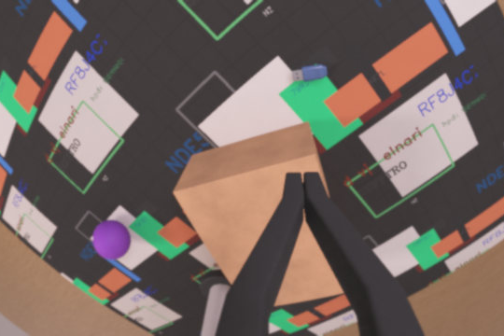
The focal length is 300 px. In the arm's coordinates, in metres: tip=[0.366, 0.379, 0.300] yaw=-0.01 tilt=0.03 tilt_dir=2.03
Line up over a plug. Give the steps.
Plug: at (310, 73)
Going straight down, the gripper lands at: (290, 77)
Error right in the picture ~ 0.022 m
Error up in the picture ~ 0.006 m
Picture right, in the arm's axes = (cos(yaw), sin(yaw)) = (cos(-0.01), sin(-0.01)) = (1.000, -0.010)
Picture up, in the arm's axes = (-sin(yaw), cos(yaw)) = (0.010, 1.000)
Move = error right * picture right + error up * picture up = 0.022 * (1.000, -0.010) + 0.006 * (0.010, 1.000) = (0.022, 0.006) m
Target = tip + move = (0.366, 0.379) + (0.022, 0.006) = (0.388, 0.385) m
Length of the move = sqrt(0.022**2 + 0.006**2) = 0.023 m
Lined up before the move (within 0.02 m)? 0.023 >= 0.02, so no
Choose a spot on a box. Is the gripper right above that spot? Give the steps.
Box: at (247, 200)
Going straight down, the gripper lands at: (290, 77)
Error right in the picture ~ -0.049 m
Error up in the picture ~ -0.110 m
Picture right, in the arm's axes = (cos(yaw), sin(yaw)) = (cos(-0.01), sin(-0.01)) = (1.000, -0.010)
Picture up, in the arm's axes = (-sin(yaw), cos(yaw)) = (0.010, 1.000)
Move = error right * picture right + error up * picture up = -0.049 * (1.000, -0.010) + (-0.110) * (0.010, 1.000) = (-0.050, -0.110) m
Target = tip + move = (0.366, 0.379) + (-0.050, -0.110) = (0.316, 0.269) m
Length of the move = sqrt((-0.050)**2 + (-0.110)**2) = 0.121 m
Lined up (within 0.02 m)? 0.121 >= 0.02, so no
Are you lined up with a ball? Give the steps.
Ball: at (111, 239)
Going straight down, the gripper lands at: (290, 77)
Error right in the picture ~ -0.277 m
Error up in the picture ~ -0.217 m
Picture right, in the arm's axes = (cos(yaw), sin(yaw)) = (cos(-0.01), sin(-0.01)) = (1.000, -0.010)
Picture up, in the arm's axes = (-sin(yaw), cos(yaw)) = (0.010, 1.000)
Move = error right * picture right + error up * picture up = -0.277 * (1.000, -0.010) + (-0.217) * (0.010, 1.000) = (-0.279, -0.214) m
Target = tip + move = (0.366, 0.379) + (-0.279, -0.214) = (0.087, 0.165) m
Length of the move = sqrt((-0.279)**2 + (-0.214)**2) = 0.352 m
Lined up (within 0.02 m)? 0.352 >= 0.02, so no
